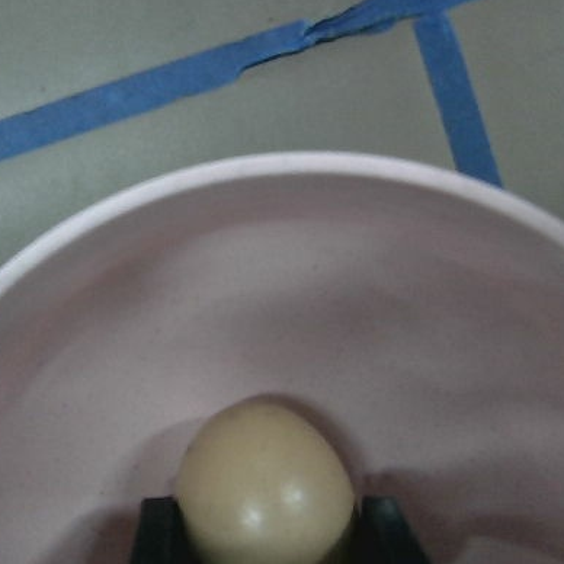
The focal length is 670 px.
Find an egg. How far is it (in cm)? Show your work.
Location: (263, 489)
Edges: (184, 524), (354, 521)
Size in pixels = sqrt((354 - 184)^2 + (524 - 521)^2) = 170 px
True size: about 3.7 cm
Depth = focal length * true size / size in pixels = 670 * 3.7 / 170 = 14.6 cm
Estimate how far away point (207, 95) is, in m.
0.170
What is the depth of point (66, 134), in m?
0.171
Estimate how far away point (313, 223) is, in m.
0.136
